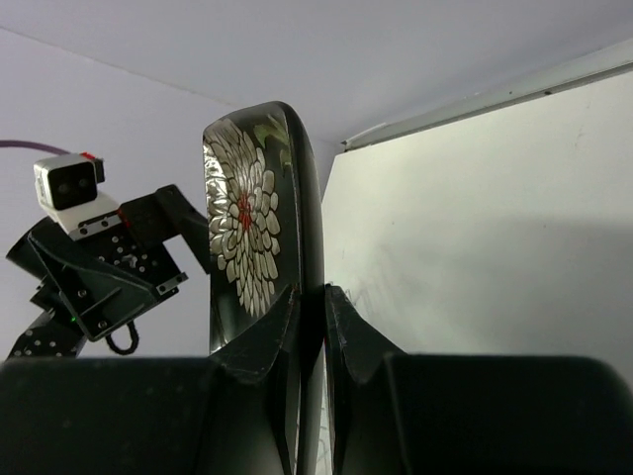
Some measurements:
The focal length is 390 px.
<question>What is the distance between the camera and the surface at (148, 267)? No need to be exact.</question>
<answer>~37 centimeters</answer>
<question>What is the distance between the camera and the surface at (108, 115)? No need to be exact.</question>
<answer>~73 centimeters</answer>
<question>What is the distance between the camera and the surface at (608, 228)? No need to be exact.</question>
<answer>~24 centimeters</answer>
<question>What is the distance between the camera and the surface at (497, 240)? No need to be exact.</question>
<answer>~33 centimeters</answer>
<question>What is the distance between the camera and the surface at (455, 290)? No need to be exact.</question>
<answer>~36 centimeters</answer>
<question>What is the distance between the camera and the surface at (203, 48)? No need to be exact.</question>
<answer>~54 centimeters</answer>
